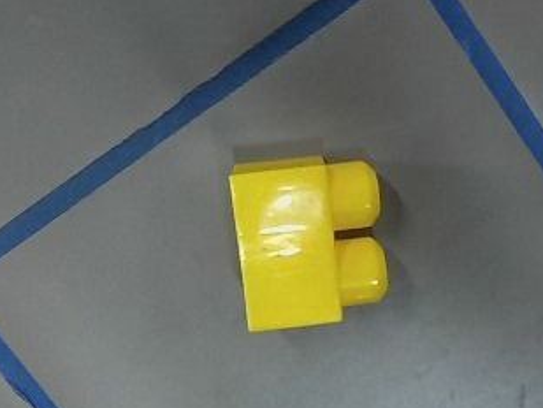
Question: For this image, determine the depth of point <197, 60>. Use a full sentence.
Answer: Measured from the camera, point <197, 60> is 33.7cm away.

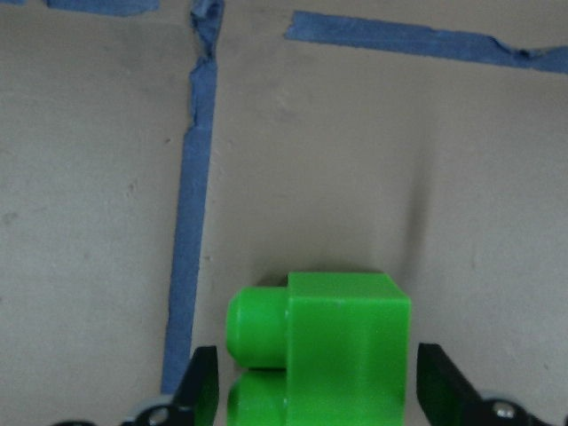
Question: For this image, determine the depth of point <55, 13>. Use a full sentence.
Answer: Measured from the camera, point <55, 13> is 14.6cm away.

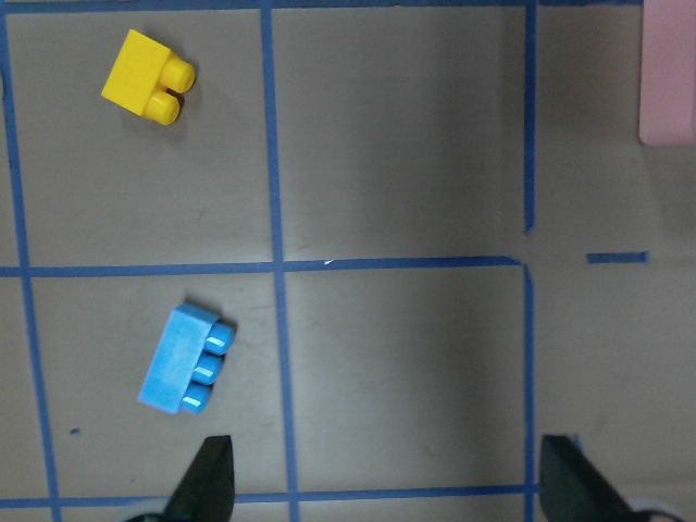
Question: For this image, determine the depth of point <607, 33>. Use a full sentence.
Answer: Measured from the camera, point <607, 33> is 45.0cm away.

